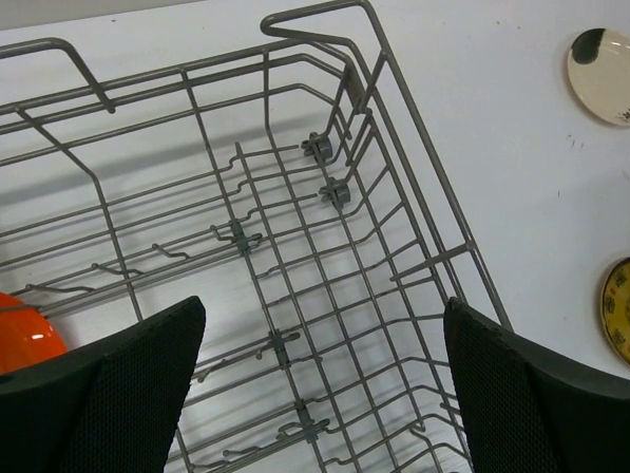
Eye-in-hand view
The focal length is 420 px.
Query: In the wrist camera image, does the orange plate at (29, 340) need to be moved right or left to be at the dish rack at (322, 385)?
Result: Right
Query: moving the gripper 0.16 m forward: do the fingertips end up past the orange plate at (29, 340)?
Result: Yes
